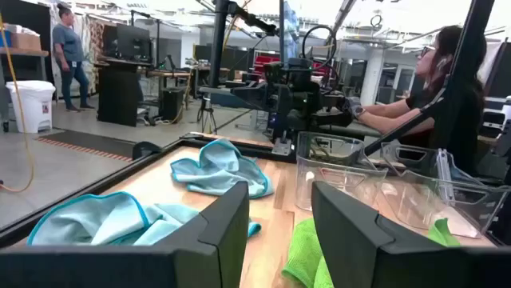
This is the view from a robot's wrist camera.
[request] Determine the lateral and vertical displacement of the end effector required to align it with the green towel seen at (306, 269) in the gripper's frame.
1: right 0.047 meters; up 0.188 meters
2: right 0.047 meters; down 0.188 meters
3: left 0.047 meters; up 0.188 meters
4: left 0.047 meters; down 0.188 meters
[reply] 2
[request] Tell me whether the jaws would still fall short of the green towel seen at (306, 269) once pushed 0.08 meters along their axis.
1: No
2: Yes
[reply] 2
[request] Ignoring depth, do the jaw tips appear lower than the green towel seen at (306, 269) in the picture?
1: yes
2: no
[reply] 2
